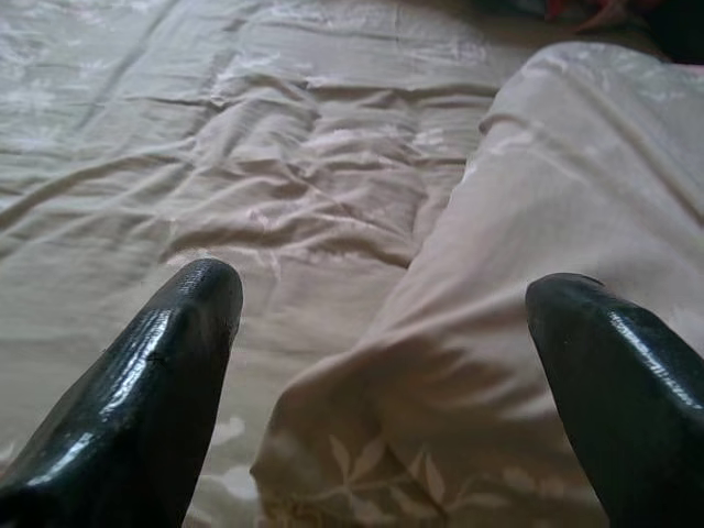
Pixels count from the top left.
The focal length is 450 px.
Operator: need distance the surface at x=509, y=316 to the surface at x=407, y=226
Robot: About 23.9 centimeters
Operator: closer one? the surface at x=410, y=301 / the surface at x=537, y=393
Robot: The surface at x=537, y=393
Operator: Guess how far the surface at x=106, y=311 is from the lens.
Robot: About 39.1 centimeters
